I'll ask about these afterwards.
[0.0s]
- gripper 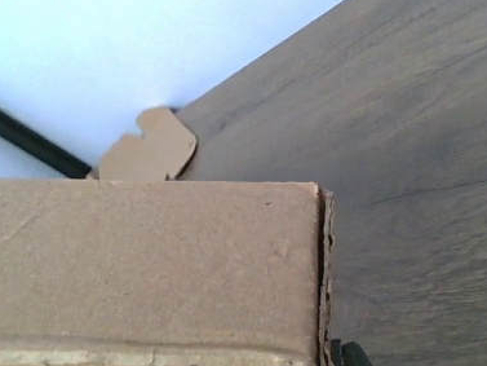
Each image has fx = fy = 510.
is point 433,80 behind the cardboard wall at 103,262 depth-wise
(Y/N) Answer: Y.
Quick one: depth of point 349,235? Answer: Point 349,235 sits about 28.1 centimeters away.
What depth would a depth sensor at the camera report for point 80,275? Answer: It's 8.7 centimeters away.
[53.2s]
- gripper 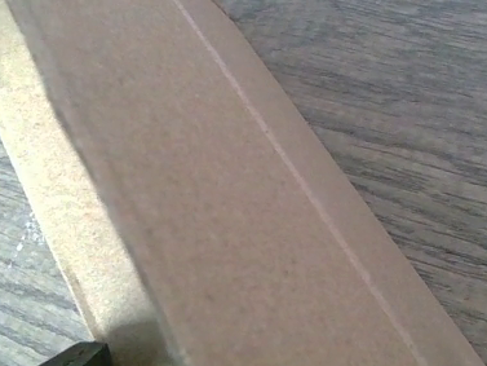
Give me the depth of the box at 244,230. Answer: Its depth is about 10.3 centimeters.
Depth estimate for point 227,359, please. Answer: 8.3 centimeters or so.
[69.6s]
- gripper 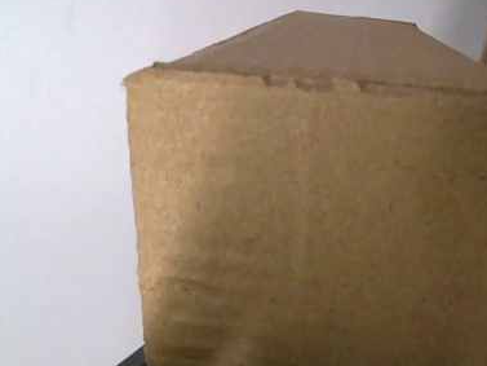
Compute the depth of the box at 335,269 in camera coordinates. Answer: Roughly 6.5 centimeters from the viewpoint.
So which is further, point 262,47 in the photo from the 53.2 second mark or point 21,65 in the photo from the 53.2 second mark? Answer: Point 262,47 in the photo from the 53.2 second mark sits farther back.
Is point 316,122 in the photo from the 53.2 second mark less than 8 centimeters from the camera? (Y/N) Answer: N.
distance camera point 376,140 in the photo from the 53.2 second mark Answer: Estimated at 17.8 centimeters.
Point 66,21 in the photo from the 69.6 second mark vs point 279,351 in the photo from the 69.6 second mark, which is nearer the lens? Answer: That would be point 279,351 in the photo from the 69.6 second mark.
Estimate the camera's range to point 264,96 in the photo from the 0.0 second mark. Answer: Point 264,96 in the photo from the 0.0 second mark sits about 48.8 centimeters away.
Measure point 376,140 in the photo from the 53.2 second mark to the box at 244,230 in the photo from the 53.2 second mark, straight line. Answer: I'd say 9.3 centimeters.
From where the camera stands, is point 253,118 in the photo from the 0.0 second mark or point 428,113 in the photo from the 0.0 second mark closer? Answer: Pretty sure it's point 428,113 in the photo from the 0.0 second mark.
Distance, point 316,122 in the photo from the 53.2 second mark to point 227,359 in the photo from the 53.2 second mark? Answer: They're about 12.1 centimeters apart.
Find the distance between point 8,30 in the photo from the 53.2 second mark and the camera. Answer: I'd say 11.8 centimeters.
